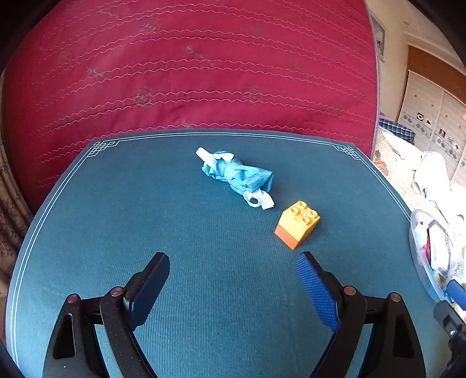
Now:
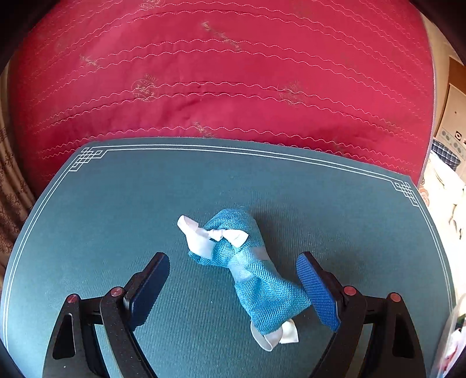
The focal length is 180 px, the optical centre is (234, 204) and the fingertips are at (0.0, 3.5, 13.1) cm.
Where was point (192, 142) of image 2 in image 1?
[184, 131]
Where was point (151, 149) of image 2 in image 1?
[155, 137]
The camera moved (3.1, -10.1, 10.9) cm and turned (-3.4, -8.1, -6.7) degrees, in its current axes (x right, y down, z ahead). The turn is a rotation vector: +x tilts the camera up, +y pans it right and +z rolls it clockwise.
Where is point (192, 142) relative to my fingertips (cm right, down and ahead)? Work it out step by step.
In image 1: (184, 131)
Lens distortion: too large to triangulate
Estimated depth ≈ 27.2 cm
Right of the camera ≈ -6.6 cm
Down from the camera ≈ -10.0 cm
From the fingertips = (right, down, depth) - fingertips = (-6.6, -10.0, 27.2) - (0.0, 3.5, 13.1) = (-6.6, -13.5, 14.1) cm
Between the fingers? no
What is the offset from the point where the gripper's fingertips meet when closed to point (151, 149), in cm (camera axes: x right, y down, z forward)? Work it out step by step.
In image 1: (155, 137)
Lens distortion: noticeable, but triangulation still works here
Corrected for the turn = (155, 137) rotated by (3.4, 8.1, 6.7) degrees = (191, 121)
Parallax in x = 191 - 151 = 40 px
Pixels from centre = 191 - 234 = -43 px
Depth = (focal length × move right - pixels from centre × move ahead) / parallax = (180 × 3.1 - (-43) × 10.9) / 40 = (558 - (-468.7)) / 40 = 1026.7 / 40 = 25.7 cm
Right of the camera ≈ -13.2 cm
Down from the camera ≈ -8.8 cm
From the fingertips = (right, down, depth) - fingertips = (-13.2, -8.8, 25.7) - (0.0, 3.5, 13.1) = (-13.2, -12.3, 12.6) cm
Between the fingers? no
